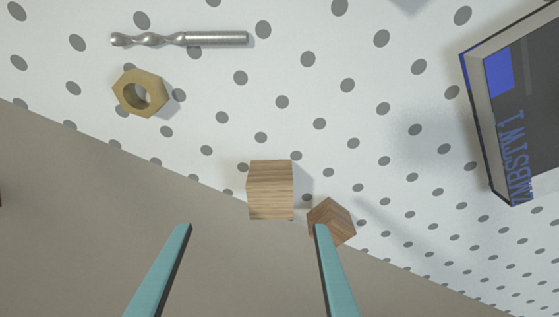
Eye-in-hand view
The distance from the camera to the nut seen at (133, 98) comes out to six inches.
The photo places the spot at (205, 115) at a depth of six inches.
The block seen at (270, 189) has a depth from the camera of six inches.
